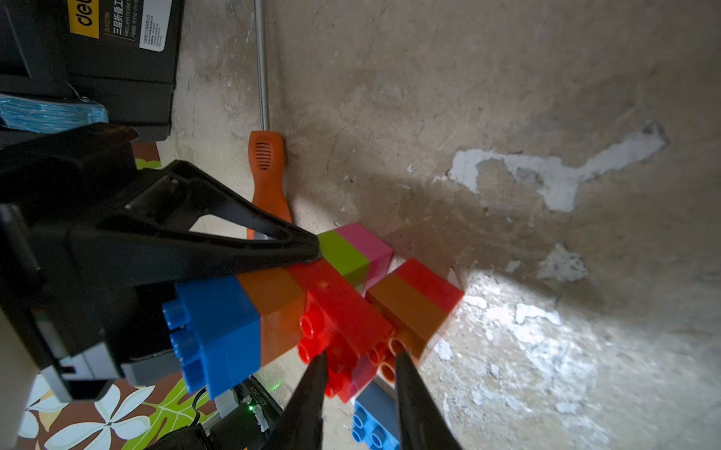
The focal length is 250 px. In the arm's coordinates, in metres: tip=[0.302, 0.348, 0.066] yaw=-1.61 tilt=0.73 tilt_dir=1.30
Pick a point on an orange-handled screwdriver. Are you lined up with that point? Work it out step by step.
Orange-handled screwdriver: at (269, 174)
Going straight down, the gripper lands at: (360, 368)
Offset right in the picture ≈ -0.120 m
Offset up in the picture ≈ 0.053 m
Picture right, in the arm's axes = (cos(yaw), sin(yaw)) = (cos(-1.61), sin(-1.61)) = (-0.039, -0.999)
Picture up, in the arm's axes = (-sin(yaw), cos(yaw)) = (0.999, -0.039)
Move = offset right * picture right + offset up * picture up = -0.120 * (-0.039, -0.999) + 0.053 * (0.999, -0.039) = (0.058, 0.118) m
New position = tip + move = (0.302, 0.348) + (0.058, 0.118) = (0.360, 0.466) m
Distance to move = sqrt(0.058^2 + 0.118^2) = 0.131 m
Lined up (within 0.02 m)? 0.131 >= 0.02, so no
